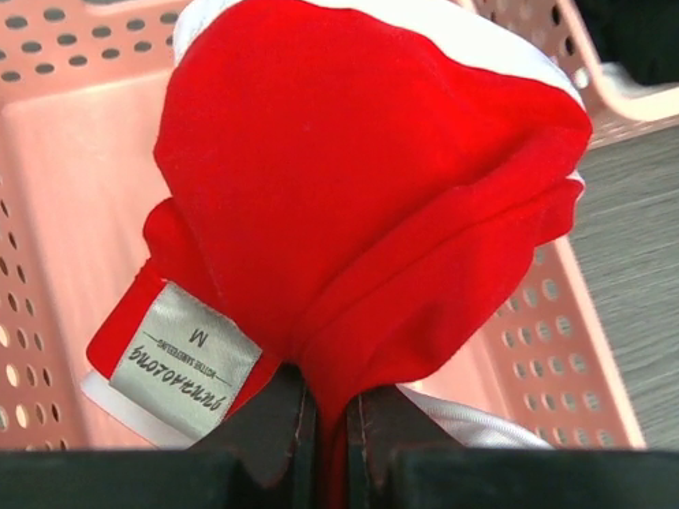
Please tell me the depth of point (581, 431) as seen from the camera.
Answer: It's roughly 23 cm from the lens.
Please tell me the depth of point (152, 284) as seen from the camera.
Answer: It's roughly 16 cm from the lens.
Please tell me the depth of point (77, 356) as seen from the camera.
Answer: It's roughly 26 cm from the lens.
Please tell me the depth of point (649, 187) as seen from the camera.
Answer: It's roughly 32 cm from the lens.
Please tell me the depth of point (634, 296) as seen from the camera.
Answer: It's roughly 31 cm from the lens.
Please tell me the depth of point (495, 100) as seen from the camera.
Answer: It's roughly 13 cm from the lens.
